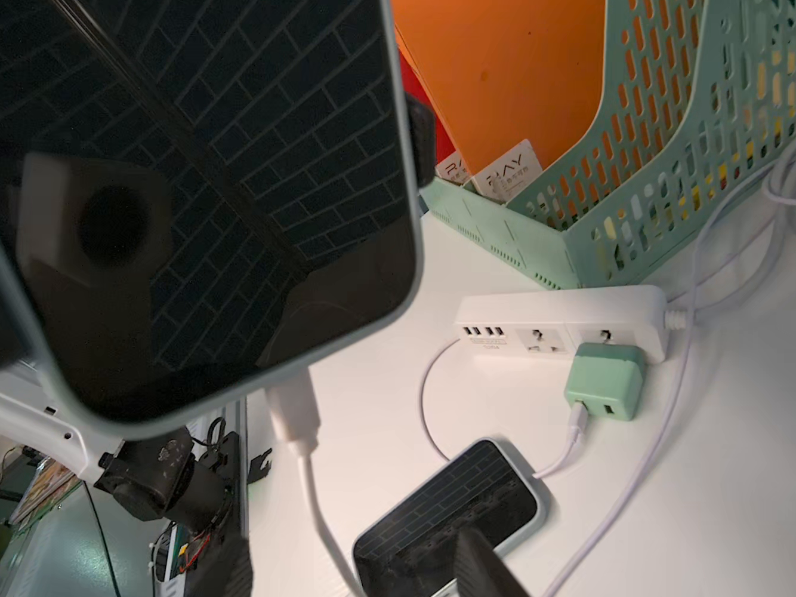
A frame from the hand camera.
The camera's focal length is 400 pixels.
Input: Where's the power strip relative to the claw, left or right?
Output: Right.
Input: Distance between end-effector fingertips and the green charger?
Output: 258 millimeters.
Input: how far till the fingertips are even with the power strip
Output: 219 millimeters.
